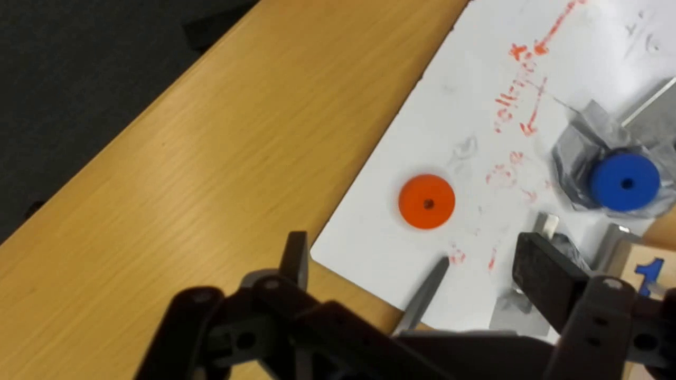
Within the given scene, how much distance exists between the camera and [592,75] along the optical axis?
25.4 cm

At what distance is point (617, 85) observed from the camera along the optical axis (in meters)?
0.26

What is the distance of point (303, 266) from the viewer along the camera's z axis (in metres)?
0.13

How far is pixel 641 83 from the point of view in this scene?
257 millimetres

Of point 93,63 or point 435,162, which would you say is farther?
point 93,63

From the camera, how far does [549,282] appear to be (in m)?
0.13

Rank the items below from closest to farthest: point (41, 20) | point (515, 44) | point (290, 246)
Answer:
point (290, 246), point (515, 44), point (41, 20)

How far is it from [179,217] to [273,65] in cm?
12.0

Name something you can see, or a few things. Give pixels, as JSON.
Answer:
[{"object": "orange ring", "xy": [427, 202]}]

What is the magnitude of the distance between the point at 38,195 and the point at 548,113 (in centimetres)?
142.2

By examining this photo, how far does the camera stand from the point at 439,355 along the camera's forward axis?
88mm

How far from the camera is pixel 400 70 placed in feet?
0.81

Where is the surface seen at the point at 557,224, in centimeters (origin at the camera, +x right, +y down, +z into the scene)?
(15.4, 2.2, 27.4)

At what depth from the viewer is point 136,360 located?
286mm

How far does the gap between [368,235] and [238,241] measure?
0.09 m

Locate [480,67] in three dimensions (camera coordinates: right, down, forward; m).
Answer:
(0.091, -0.081, 0.249)

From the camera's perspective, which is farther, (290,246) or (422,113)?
(422,113)
